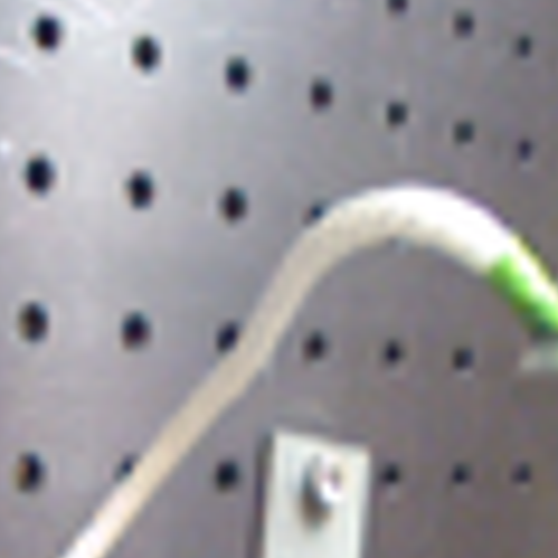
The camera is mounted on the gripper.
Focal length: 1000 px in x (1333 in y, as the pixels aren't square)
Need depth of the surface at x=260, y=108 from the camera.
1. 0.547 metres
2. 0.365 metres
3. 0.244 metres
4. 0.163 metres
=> 3
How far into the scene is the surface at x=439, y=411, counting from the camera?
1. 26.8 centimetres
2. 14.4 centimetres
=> 1
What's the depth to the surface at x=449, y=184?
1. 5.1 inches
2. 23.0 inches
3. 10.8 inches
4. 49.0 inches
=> 3
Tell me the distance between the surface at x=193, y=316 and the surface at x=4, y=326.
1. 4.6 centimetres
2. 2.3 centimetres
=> 1
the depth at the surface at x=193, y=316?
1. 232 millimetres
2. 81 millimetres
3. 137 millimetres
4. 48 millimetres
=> 1
